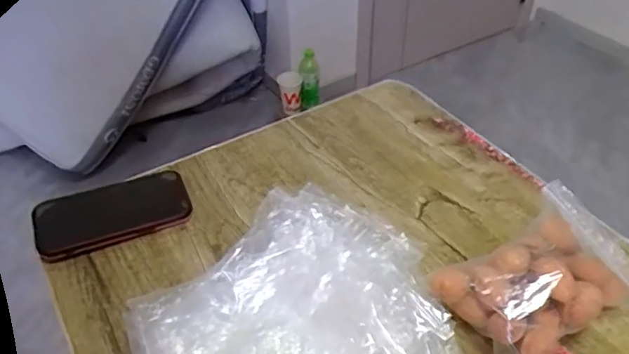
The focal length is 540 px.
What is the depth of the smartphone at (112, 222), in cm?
60.6
